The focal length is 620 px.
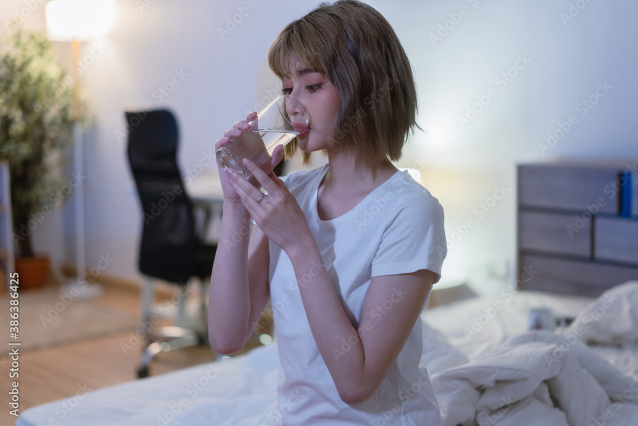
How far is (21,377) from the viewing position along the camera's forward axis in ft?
9.18

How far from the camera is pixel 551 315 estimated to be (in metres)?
1.96

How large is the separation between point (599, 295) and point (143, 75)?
3110mm

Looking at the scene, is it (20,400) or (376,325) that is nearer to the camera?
(376,325)

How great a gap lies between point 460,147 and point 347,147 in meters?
1.92

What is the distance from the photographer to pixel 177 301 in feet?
11.8

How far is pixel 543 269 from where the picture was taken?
255 cm

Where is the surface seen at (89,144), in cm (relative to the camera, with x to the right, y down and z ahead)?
(-172, -51, 461)

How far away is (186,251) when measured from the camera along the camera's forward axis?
2.79 m

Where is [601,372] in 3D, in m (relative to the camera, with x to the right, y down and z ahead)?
(0.64, 0.36, 1.40)

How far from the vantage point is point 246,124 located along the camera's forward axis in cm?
99

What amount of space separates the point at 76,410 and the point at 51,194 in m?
3.40

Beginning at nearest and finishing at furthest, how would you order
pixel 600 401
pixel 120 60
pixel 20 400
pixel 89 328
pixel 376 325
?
pixel 376 325, pixel 600 401, pixel 20 400, pixel 89 328, pixel 120 60

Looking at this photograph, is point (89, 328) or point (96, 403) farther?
point (89, 328)

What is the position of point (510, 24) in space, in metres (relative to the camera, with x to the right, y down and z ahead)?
(0.77, -0.76, 2.50)

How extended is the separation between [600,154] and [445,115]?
0.77 metres

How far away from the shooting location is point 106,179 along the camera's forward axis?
14.8 ft

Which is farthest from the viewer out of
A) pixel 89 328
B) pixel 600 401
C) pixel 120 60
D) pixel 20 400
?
pixel 120 60

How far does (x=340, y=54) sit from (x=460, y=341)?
1.21 m

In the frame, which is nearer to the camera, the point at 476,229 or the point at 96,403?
the point at 96,403

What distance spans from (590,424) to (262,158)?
0.89 meters

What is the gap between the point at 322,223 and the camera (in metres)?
1.08

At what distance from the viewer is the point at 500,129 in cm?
271
